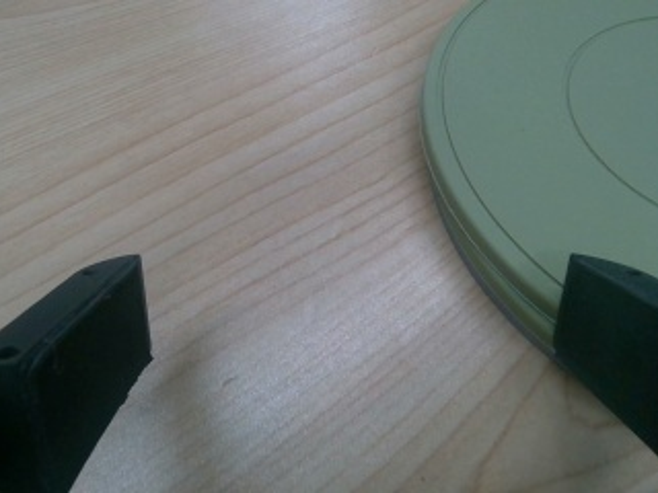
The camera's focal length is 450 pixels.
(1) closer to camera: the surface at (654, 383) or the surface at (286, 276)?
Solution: The surface at (654, 383).
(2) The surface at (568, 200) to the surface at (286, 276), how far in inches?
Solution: About 3 inches.
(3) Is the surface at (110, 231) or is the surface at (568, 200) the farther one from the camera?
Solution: The surface at (110, 231).
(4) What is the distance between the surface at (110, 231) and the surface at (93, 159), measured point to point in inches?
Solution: About 1 inch.
